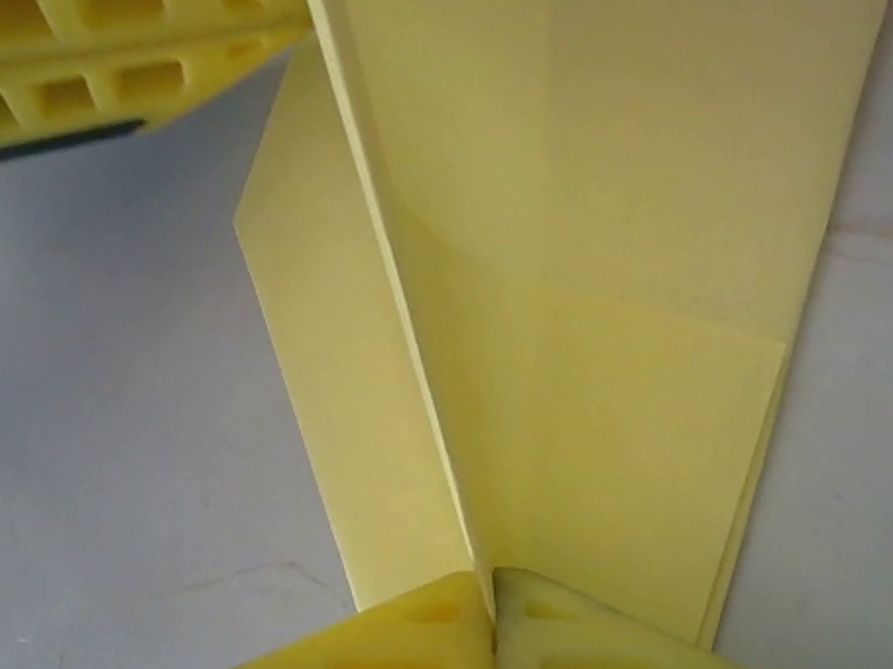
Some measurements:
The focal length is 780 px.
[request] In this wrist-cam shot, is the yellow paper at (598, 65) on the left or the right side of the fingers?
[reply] Right.
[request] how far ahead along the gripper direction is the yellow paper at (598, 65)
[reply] 1.6 inches.
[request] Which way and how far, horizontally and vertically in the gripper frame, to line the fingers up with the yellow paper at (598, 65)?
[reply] Right 0.5 inches, then up 2.3 inches.
